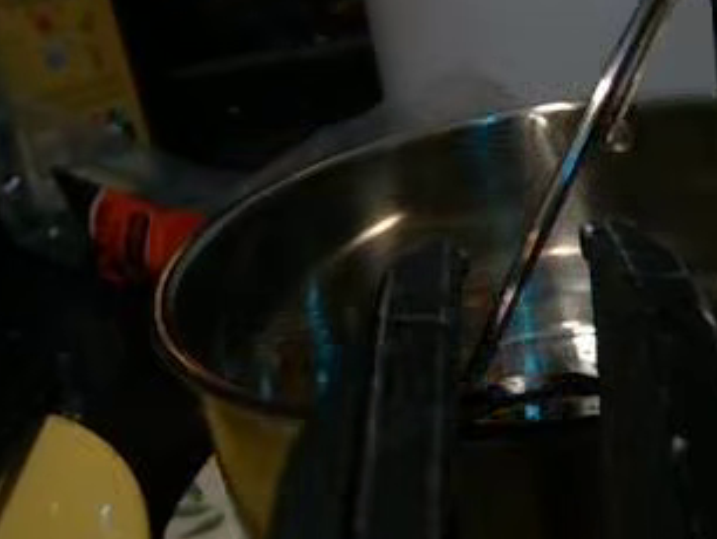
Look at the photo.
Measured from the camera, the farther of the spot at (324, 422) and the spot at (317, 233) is the spot at (317, 233).
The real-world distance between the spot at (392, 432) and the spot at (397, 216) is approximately 16 cm.
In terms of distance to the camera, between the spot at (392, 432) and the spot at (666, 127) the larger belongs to the spot at (666, 127).
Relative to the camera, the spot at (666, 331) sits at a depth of 8 cm.
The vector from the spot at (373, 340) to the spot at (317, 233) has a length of 14 cm.
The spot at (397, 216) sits 23 cm from the camera.
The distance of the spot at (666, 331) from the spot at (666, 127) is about 15 cm.
